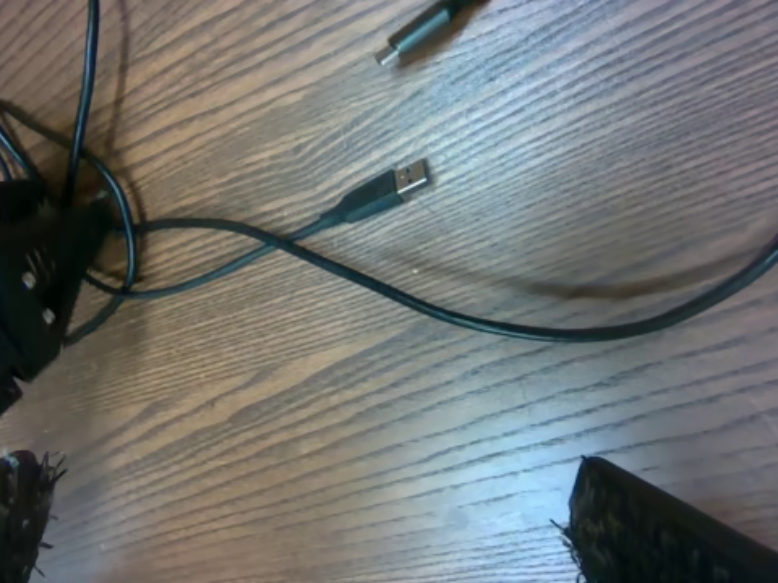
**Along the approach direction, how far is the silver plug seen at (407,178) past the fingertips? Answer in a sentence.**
In the pointing direction, the distance still to close between the jaws and the silver plug seen at (407,178) is 14.4 centimeters.

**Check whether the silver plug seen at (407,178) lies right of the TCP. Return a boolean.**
true

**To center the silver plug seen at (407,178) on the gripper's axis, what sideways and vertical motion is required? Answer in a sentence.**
The sideways and vertical offset from the gripper's axis to the silver plug seen at (407,178) is 3.6 centimeters right and 2.3 centimeters up.

